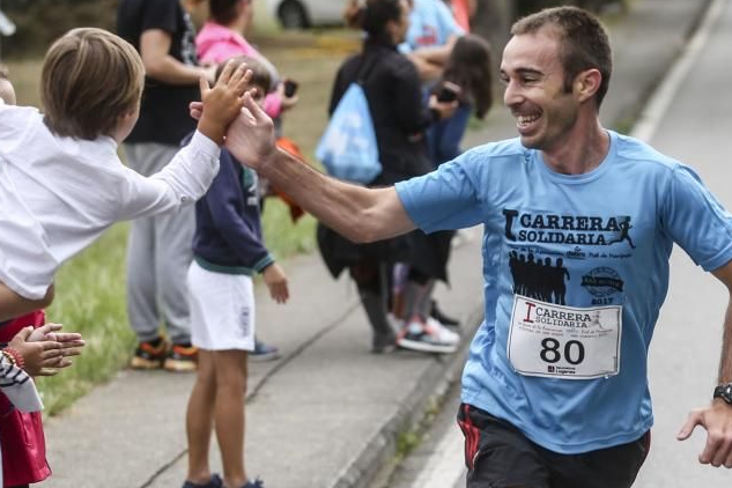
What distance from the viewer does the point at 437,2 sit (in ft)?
79.9

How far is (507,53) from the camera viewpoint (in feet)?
30.7

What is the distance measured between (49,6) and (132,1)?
5056 centimetres

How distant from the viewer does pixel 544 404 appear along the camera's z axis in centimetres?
910

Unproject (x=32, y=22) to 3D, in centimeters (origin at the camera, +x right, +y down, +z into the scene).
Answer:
(-627, -417, 6807)

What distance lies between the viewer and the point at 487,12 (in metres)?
49.5

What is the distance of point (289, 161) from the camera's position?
9.56m

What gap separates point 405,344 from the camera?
2011 cm

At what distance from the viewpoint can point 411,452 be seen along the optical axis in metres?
16.8

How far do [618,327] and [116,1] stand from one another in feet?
193

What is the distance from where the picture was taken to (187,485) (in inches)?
561

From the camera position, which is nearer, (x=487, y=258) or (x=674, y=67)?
(x=487, y=258)

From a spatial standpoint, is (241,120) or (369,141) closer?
(241,120)

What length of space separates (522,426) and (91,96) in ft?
4.76

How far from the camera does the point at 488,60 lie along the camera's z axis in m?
20.8

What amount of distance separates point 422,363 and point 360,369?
414 mm

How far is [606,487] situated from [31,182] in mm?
1700

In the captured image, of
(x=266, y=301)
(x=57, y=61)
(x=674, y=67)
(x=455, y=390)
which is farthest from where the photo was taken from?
(x=674, y=67)

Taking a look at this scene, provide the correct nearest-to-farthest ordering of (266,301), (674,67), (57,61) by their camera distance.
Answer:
1. (57,61)
2. (266,301)
3. (674,67)

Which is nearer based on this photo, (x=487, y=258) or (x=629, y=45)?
(x=487, y=258)

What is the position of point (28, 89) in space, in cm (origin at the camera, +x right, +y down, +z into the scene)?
(-503, -230, 5380)

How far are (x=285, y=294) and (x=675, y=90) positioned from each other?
115 feet

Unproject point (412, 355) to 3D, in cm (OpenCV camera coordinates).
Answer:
(26, 62, 1997)
